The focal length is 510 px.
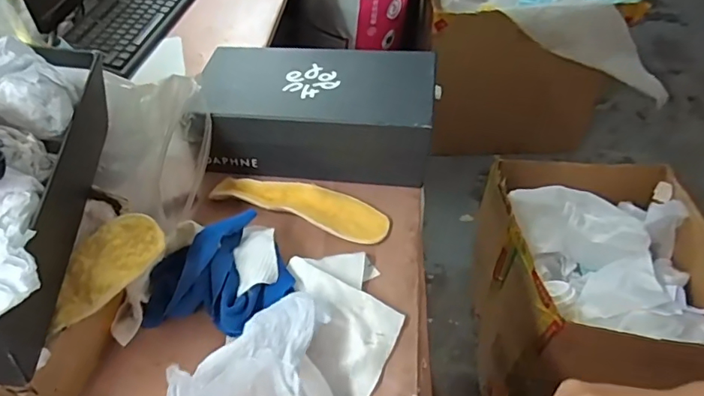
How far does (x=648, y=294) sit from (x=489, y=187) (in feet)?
1.098

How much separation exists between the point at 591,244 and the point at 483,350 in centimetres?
31.7

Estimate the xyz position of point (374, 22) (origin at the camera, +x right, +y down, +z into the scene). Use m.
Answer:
(0.054, -0.473, 1.433)

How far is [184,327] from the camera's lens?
1.626 feet

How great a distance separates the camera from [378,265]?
0.551 metres

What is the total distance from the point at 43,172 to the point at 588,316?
912 mm

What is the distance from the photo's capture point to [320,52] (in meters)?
0.685

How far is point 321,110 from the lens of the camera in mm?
595

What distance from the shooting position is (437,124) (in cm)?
192.9

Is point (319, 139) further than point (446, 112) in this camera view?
No

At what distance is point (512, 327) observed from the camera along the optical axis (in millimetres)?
978

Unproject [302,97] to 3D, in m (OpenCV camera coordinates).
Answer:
(-0.062, -0.121, 0.620)

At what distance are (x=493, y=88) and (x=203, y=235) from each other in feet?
4.864

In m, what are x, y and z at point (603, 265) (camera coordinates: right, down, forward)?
(0.473, 0.132, 1.044)

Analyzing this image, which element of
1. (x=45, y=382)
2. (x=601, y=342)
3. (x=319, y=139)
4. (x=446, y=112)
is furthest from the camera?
(x=446, y=112)

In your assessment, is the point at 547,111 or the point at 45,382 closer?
the point at 45,382

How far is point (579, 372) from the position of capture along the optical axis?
880mm

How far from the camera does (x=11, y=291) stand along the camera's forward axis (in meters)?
0.282

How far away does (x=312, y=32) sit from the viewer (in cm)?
146.4

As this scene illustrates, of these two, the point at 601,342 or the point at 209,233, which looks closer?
the point at 209,233

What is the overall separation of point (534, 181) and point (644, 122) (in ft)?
3.165

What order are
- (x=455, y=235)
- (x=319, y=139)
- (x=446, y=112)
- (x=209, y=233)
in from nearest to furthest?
(x=209, y=233)
(x=319, y=139)
(x=455, y=235)
(x=446, y=112)

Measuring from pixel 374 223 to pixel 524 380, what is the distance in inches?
21.25
